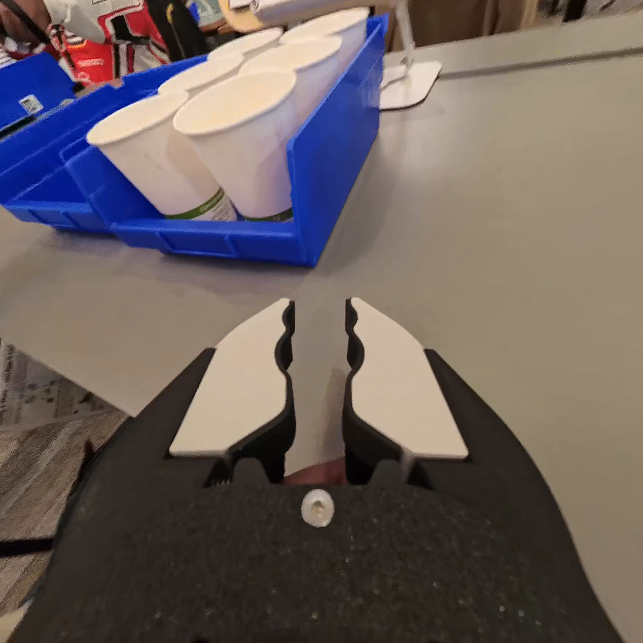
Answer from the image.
<question>Report the depth value at the spot at pixel (414,40). Give it in centimeters.</question>
<answer>121.9 cm.</answer>
<question>depth from camera for the spot at pixel (445,119)
Give it in centimeters.</question>
<answer>33.8 cm.</answer>
<question>Can you measure the spot at pixel (268,453) to the spot at pixel (66,298) (centimeters)?</question>
<answer>34.9 cm.</answer>
<question>Guess how far the spot at pixel (505,142) is from the lens. Give it in centimeters.</question>
<answer>28.2 cm.</answer>
<question>I'd like to know the distance between the spot at pixel (414,40) and the spot at pixel (263,350). Give it in centimeters.</question>
<answer>176.1 cm.</answer>
<question>How far from the camera would you say the spot at pixel (268,453) is (centimeters)?</question>
<answer>7.1 cm.</answer>
<question>Can you tell me whether the spot at pixel (263,350) or the spot at pixel (111,279) is closer to the camera?</question>
<answer>The spot at pixel (263,350).</answer>
